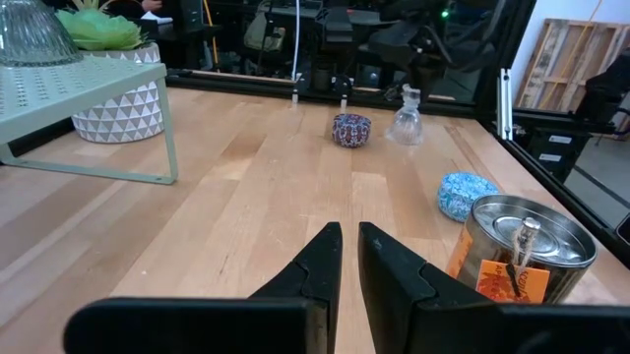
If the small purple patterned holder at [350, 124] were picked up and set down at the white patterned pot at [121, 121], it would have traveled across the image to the left.
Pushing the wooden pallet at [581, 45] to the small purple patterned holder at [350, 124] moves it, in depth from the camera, closer
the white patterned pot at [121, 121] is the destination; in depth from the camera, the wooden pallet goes closer
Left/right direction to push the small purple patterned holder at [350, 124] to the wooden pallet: right.
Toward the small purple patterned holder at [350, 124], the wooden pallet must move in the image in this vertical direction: down.
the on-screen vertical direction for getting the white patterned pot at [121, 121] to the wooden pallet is up
